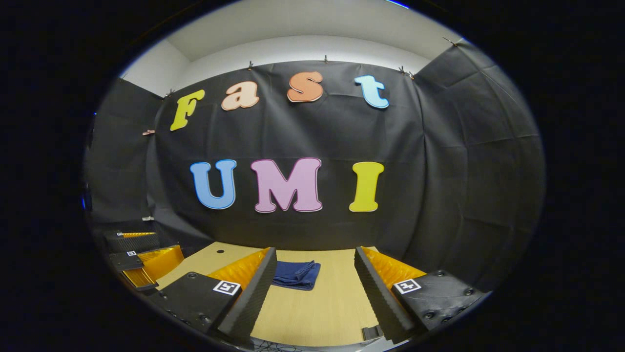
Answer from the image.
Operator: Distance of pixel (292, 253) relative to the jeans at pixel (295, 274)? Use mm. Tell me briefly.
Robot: Measured in 3D, the distance from the jeans at pixel (295, 274) to pixel (292, 253) is 266 millimetres.
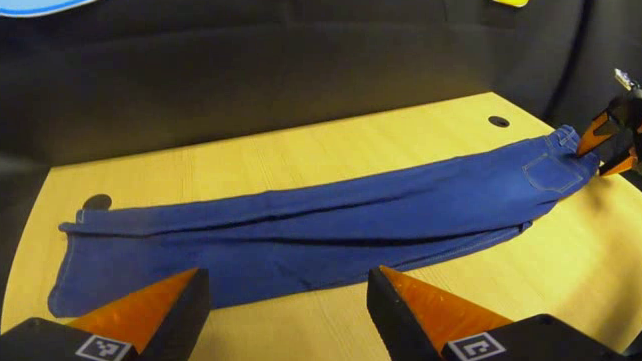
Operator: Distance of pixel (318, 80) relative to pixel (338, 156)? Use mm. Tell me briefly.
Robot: Measured in 3D, the distance from pixel (338, 156) to pixel (318, 80) is 158 millimetres.
